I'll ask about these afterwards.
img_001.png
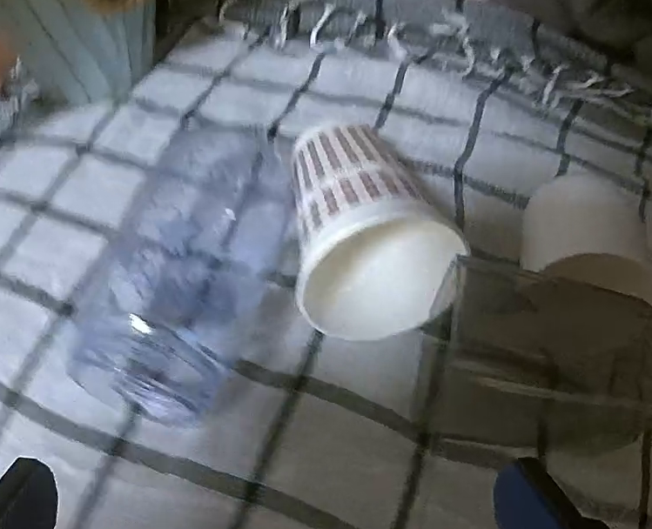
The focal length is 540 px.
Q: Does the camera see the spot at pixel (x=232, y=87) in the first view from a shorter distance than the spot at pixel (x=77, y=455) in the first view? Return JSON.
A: {"result": false}
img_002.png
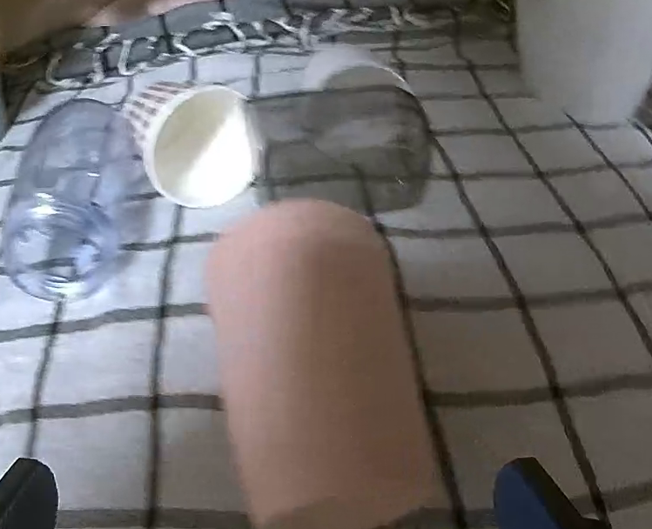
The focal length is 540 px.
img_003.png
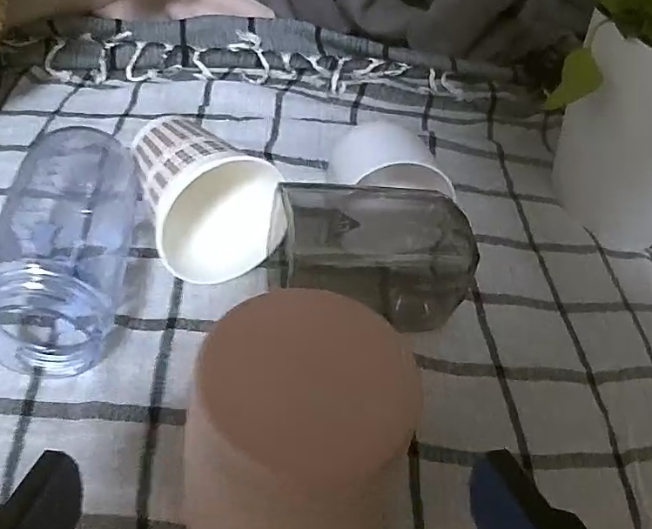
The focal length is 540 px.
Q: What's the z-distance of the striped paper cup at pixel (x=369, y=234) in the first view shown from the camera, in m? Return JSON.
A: {"result_m": 0.197}
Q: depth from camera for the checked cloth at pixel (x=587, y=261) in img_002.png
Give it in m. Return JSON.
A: {"result_m": 0.268}
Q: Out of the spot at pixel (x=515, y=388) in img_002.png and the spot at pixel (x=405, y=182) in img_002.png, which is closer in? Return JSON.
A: {"result": "spot at pixel (x=515, y=388) in img_002.png"}
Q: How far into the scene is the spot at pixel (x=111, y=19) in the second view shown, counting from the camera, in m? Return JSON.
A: {"result_m": 0.487}
